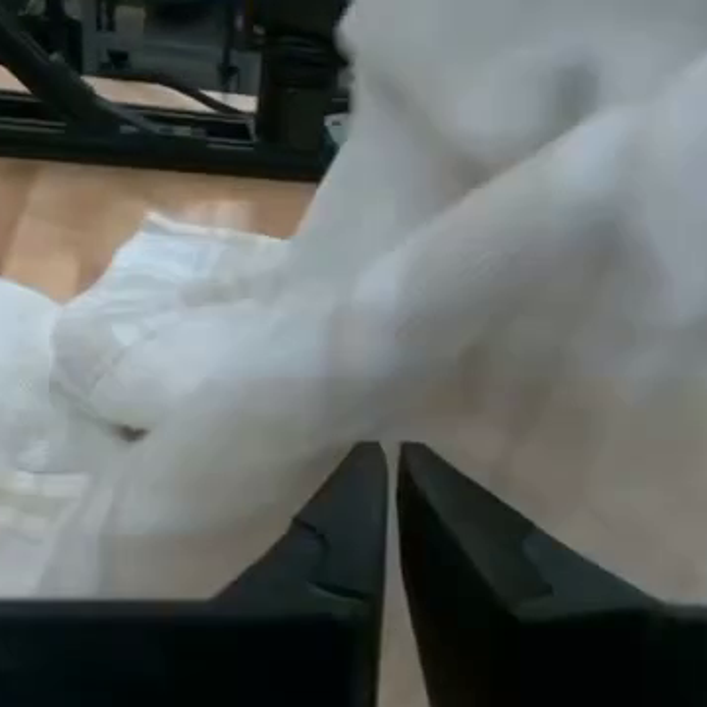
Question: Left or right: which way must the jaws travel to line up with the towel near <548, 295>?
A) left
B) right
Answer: B)

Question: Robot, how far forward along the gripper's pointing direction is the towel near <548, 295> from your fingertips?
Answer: 1.1 centimetres

